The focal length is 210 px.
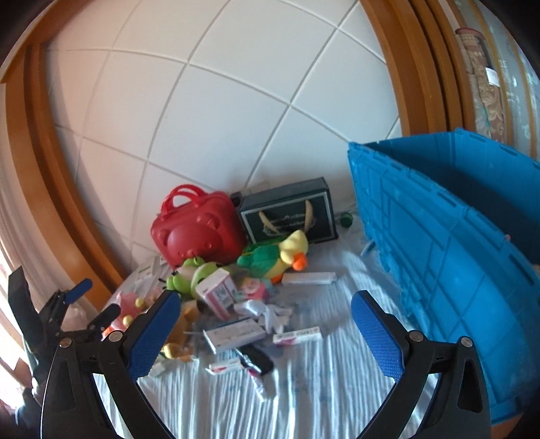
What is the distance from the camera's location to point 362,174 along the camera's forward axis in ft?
1.266

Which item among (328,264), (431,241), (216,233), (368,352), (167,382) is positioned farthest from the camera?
(216,233)

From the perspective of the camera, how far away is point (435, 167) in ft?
1.415

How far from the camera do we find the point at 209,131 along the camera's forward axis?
2.250 ft

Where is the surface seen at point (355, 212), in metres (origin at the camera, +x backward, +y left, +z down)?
(-0.713, -0.327, -0.065)

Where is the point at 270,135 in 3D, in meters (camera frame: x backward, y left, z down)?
(-0.711, -0.018, -0.348)

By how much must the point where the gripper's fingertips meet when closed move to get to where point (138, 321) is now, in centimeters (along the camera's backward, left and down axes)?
(5.2, 6.1, 0.6)

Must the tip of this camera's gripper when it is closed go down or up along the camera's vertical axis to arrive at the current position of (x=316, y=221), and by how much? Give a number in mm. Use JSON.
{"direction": "up", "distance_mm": 64}

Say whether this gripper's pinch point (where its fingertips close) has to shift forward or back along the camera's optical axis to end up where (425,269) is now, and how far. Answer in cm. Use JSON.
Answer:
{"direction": "forward", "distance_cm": 7.5}

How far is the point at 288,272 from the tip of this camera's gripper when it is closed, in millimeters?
467

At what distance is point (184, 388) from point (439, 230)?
0.547m

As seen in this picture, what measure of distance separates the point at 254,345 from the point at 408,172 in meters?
0.440

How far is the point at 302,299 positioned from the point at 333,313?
92 millimetres

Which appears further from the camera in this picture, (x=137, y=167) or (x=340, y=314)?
(x=137, y=167)

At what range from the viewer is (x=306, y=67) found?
57.8 cm

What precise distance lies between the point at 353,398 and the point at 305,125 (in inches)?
32.11

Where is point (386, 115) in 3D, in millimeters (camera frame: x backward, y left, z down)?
(-664, -500, -477)

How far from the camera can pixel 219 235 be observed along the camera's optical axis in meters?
0.624

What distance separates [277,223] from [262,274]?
0.575 ft

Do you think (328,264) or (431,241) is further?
(328,264)

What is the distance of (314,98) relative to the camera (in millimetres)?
641

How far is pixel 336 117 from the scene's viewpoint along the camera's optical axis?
2.219ft

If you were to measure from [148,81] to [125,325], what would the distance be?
836mm

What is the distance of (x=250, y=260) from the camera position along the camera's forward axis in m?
0.524

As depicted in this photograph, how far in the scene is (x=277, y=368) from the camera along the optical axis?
0.352 metres

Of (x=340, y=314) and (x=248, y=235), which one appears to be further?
(x=248, y=235)

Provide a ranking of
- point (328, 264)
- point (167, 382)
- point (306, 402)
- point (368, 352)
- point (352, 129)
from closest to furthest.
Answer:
point (306, 402)
point (368, 352)
point (167, 382)
point (328, 264)
point (352, 129)
